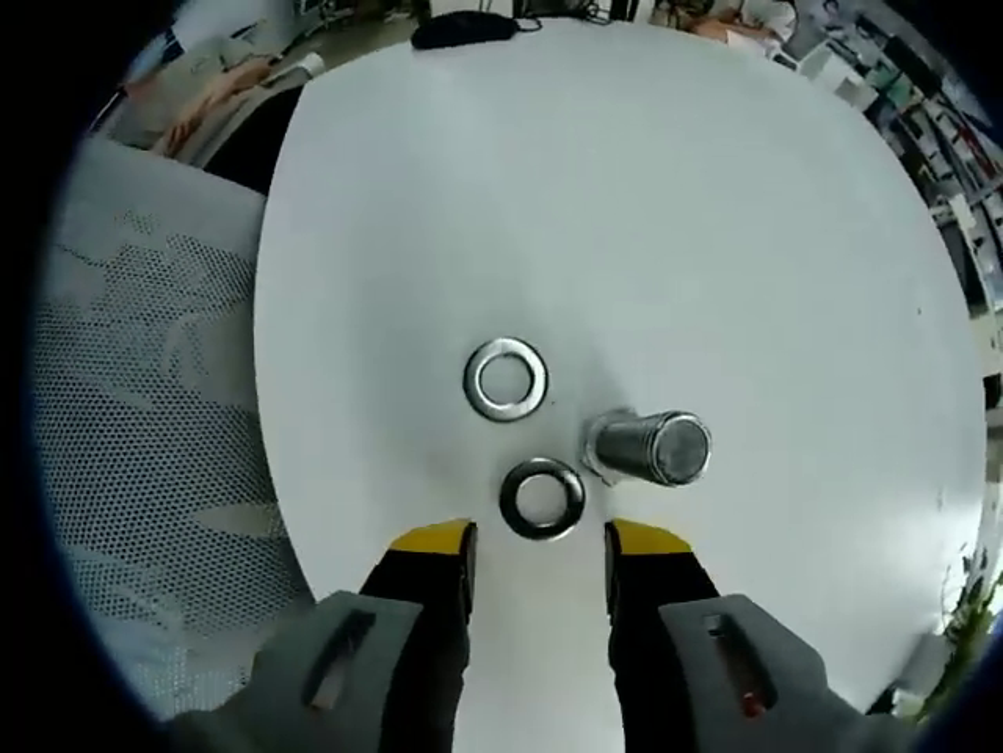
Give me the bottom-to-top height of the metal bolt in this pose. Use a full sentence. As it sits, the metal bolt is 6.8 centimeters tall.
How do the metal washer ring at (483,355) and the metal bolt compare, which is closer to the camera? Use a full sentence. Of the metal washer ring at (483,355) and the metal bolt, the shallower in depth is the metal bolt.
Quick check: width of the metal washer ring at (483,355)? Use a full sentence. The metal washer ring at (483,355) is roughly 3.6 centimeters across.
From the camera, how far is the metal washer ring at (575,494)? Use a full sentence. From the look of it, the metal washer ring at (575,494) is 13.5 centimeters from the camera.
